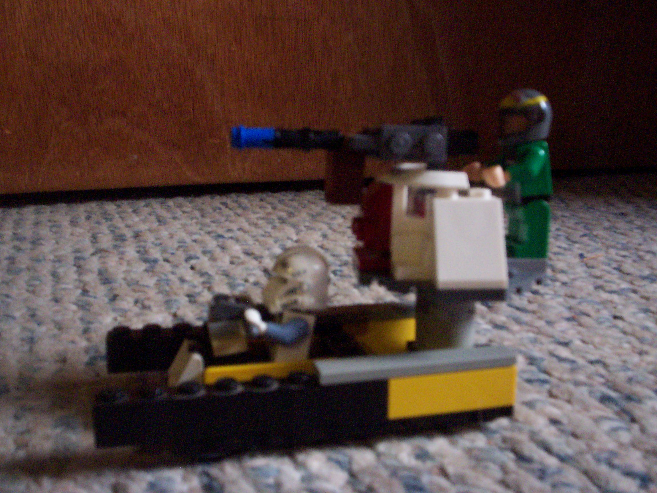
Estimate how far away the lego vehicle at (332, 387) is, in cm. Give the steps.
Opposite edges: (95, 398), (514, 356)
Real span ≈ 10.9 cm
Apparent span = √((514 − 95)² + (398 − 356)²) = 421 px
Focal length ≈ 680 px
Depth = focal length × real span ÷ apparent span = 680 × 10.9 ÷ 421 = 17.6 cm
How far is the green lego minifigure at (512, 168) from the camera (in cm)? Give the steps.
Opposite edges: (519, 88), (518, 259)
Real span ≈ 4.4 cm
Apparent span = √((519 − 518)² + (259 − 88)²) = 171 px
Depth = focal length × real span ÷ apparent span = 680 × 4.4 ÷ 171 = 17.5 cm
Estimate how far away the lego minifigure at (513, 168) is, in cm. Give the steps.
Opposite edges: (516, 89), (516, 258)
Real span ≈ 4.3 cm
Apparent span = 258 − 89 = 169 px
Depth = focal length × real span ÷ apparent span = 680 × 4.3 ÷ 169 = 17.3 cm
